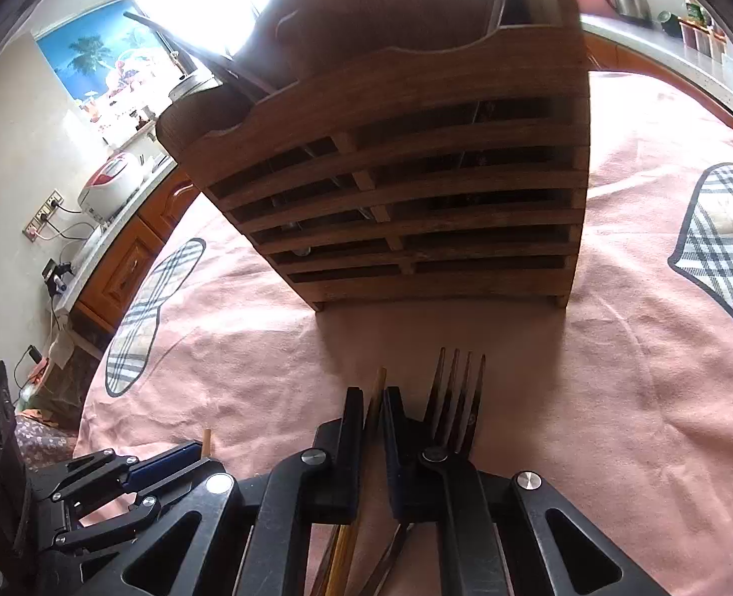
So how far away from us is pixel column 212, row 398 in this picture? (Unit: metres)
0.169 m from the camera.
Depth to pixel column 147, row 507, please. (Unit: metres)
It's roughly 0.089 m from the lens.
Distance of pixel column 263, row 461 from the lens? (Unit: metres)
It's roughly 0.132 m from the lens.
Looking at this photo, what's the depth of pixel column 185, row 247? (Unit: metres)
The camera is 0.331 m from pixel column 185, row 247.
